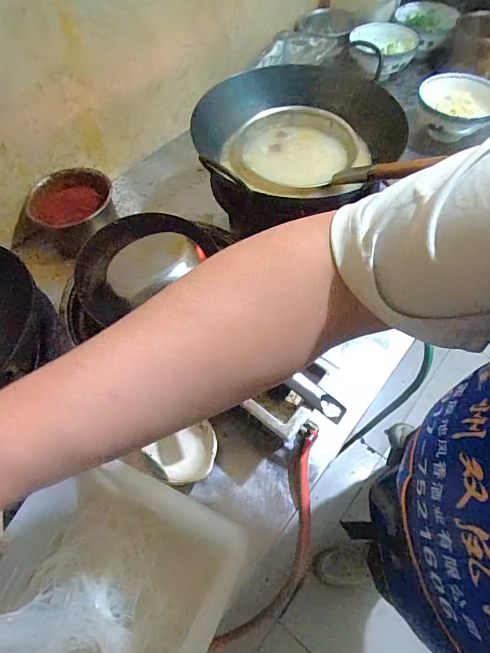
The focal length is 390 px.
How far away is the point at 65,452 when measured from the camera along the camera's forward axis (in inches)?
7.42

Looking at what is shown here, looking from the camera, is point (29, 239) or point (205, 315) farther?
point (29, 239)

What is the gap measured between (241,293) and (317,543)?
3.928ft

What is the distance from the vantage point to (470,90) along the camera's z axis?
3.304ft

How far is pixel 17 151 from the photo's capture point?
760 mm

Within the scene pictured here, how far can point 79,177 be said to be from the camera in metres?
0.826

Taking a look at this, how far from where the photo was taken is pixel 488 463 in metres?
0.269

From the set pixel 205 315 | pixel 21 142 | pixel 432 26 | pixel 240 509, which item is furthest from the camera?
pixel 432 26

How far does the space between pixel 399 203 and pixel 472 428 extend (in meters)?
0.180

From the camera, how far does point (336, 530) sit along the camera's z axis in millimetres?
1217

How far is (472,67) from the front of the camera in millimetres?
1124

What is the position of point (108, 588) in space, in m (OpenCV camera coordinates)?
(-0.168, 0.322, 0.480)

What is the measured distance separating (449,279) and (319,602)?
3.899 ft

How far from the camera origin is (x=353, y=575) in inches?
44.10

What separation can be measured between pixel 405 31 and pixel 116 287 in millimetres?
1232

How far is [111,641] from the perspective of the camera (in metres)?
0.424

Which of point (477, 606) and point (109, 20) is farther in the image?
point (109, 20)

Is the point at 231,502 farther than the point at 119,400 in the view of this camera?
Yes

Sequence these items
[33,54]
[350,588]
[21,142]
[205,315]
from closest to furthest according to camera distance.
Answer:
[205,315] → [33,54] → [21,142] → [350,588]

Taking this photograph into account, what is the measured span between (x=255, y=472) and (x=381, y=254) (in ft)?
1.520

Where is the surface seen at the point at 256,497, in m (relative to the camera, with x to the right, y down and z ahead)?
(0.017, 0.257, 0.590)

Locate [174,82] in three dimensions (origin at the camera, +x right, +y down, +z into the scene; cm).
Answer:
(-16.9, -58.5, 94.0)

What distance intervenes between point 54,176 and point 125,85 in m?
0.259
